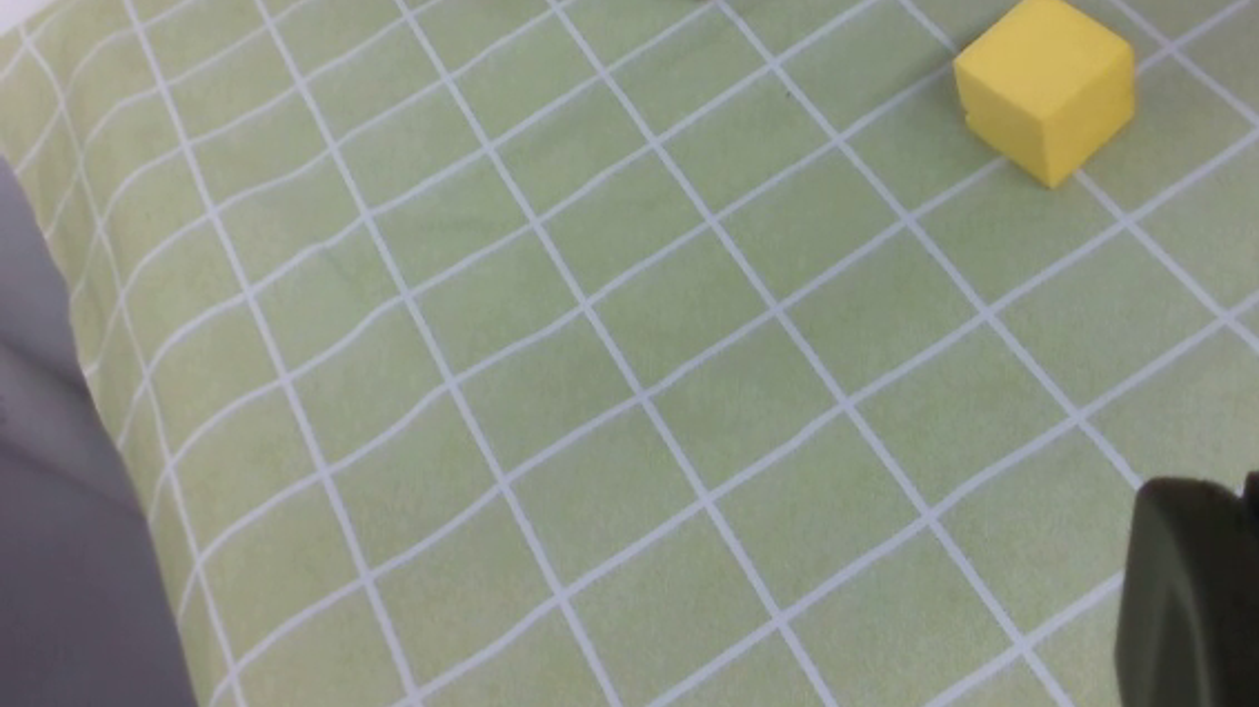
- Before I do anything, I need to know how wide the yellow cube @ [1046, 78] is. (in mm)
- Approx. 49 millimetres.
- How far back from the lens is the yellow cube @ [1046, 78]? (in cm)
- Approx. 38.2 centimetres.
